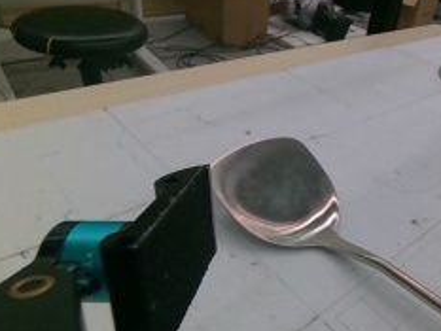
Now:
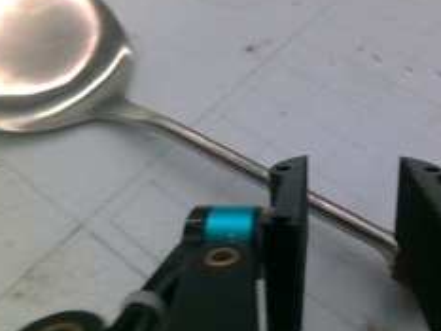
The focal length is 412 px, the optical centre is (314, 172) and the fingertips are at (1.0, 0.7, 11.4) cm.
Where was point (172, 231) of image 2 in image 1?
out of view
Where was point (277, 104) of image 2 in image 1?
[438, 265]
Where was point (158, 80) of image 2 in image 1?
[355, 229]
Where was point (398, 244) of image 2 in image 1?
out of view
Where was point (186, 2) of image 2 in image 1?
[366, 180]
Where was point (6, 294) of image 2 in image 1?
out of view
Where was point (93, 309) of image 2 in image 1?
out of view
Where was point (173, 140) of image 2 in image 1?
[377, 270]
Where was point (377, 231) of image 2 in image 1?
out of view
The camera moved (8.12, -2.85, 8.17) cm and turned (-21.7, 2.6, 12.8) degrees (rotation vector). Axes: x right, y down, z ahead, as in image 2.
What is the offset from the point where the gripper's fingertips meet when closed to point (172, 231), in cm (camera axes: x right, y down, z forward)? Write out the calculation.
In image 1: out of view, so can't triangulate
Depth ≈ 14.3 cm
Right of the camera = (x - centre x) · depth / focal length = (172 - 314) · 14.3 / 412 = -4.9 cm
Down from the camera = (y - centre y) · depth / focal length = (231 - 172) · 14.3 / 412 = 2.0 cm
From the fingertips = (right, down, depth) - fingertips = (-4.9, 2.0, 14.3) - (1.0, 0.7, 11.4) = (-5.9, 1.3, 2.9) cm
Would closing now pinch that exact spot? no
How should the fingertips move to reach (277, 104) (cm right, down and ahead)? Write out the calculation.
In image 1: (438, 265)
Lens distortion: small
Corrected for the turn = (438, 265) rotated by (21.7, -2.6, -12.8) degrees = (418, 81)
Disparity in x = 418 - 277 = 141 px
Pixels from centre = 418 - 314 = 104 px
Depth = (focal length · move right - pixels from centre · move ahead) / disparity = (412 · 8.12 - 104 · 8.17) / 141 = (3345.44 - 849.68) / 141 = 2495.76 / 141 = 17.7 cm
Right of the camera = (x - centre x) · depth / focal length = (277 - 314) · 17.7 / 412 = -1.6 cm
Down from the camera = (y - centre y) · depth / focal length = (104 - 172) · 17.7 / 412 = -2.9 cm
From the fingertips = (right, down, depth) - fingertips = (-1.6, -2.9, 17.7) - (1.0, 0.7, 11.4) = (-2.6, -3.6, 6.3) cm
Would closing now pinch that exact spot? no
